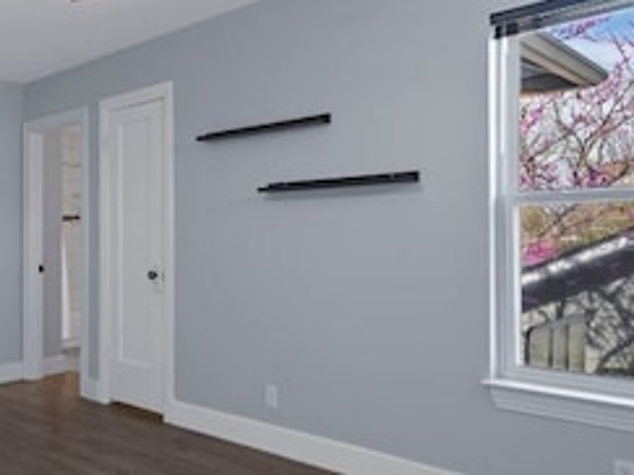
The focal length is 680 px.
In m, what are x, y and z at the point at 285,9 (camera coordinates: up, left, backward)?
(1.31, 0.20, -3.91)

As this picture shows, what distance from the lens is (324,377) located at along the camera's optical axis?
370cm

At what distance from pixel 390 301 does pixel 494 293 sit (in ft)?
1.74

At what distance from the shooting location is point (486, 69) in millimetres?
3134

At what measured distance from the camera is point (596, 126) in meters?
2.97

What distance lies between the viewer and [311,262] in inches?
149

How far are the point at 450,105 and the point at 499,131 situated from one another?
26 centimetres

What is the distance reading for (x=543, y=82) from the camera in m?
3.11

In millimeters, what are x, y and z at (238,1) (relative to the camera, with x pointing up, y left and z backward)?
(1408, 488, -4043)

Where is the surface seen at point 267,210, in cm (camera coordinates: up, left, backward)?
(16, 31, -400)

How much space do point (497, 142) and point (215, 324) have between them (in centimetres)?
208

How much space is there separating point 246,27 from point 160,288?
1.81 m

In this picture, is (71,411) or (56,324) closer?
(71,411)

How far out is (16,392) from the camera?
17.3 ft

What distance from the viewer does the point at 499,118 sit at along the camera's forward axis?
315 centimetres

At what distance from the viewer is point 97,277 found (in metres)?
5.07

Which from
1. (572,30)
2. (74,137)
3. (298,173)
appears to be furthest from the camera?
(74,137)

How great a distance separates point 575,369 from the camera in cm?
301

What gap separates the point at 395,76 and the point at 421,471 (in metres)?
1.91

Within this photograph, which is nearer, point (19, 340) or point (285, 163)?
point (285, 163)

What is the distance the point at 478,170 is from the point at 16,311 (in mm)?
4360

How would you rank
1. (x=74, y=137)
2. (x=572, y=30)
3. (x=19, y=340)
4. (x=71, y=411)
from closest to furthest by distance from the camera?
(x=572, y=30), (x=71, y=411), (x=19, y=340), (x=74, y=137)
